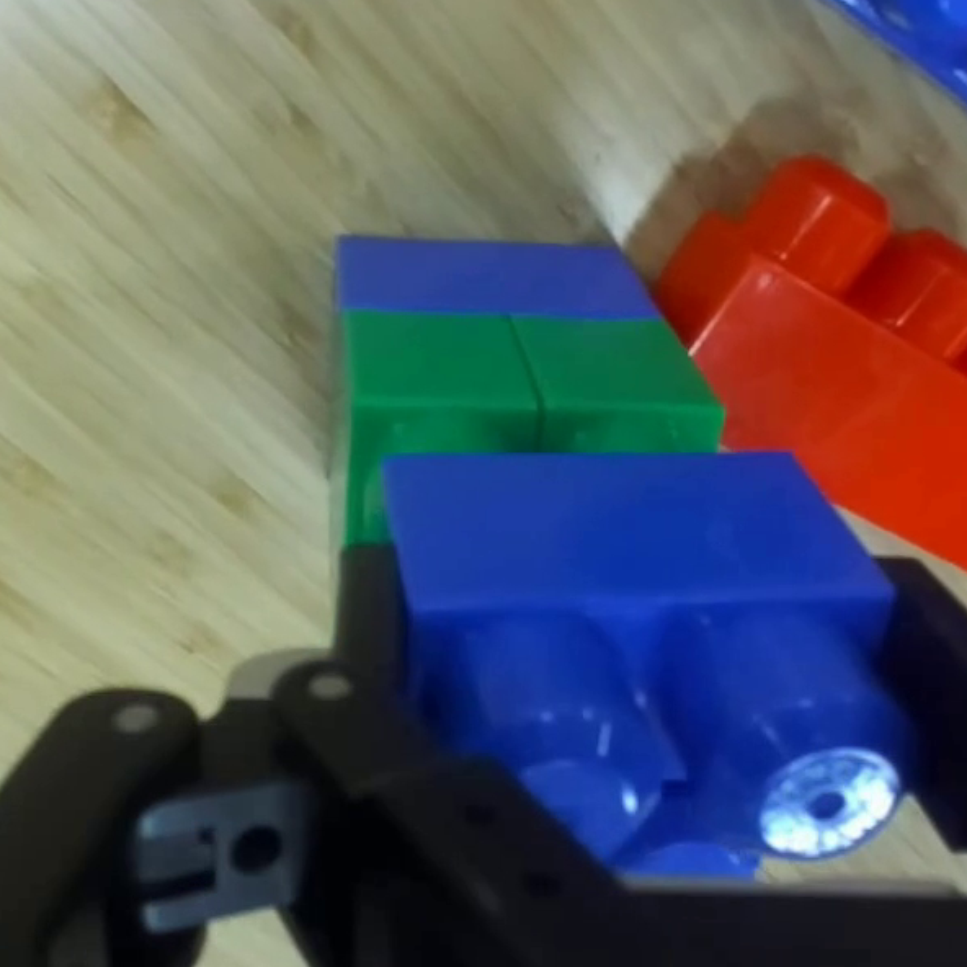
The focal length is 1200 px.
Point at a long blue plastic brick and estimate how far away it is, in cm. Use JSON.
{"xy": [401, 275], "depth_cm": 24.2}
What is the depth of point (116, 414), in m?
0.281
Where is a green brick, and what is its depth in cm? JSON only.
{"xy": [618, 378], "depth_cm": 20.3}
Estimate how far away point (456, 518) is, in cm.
16.2
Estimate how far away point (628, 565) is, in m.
0.155
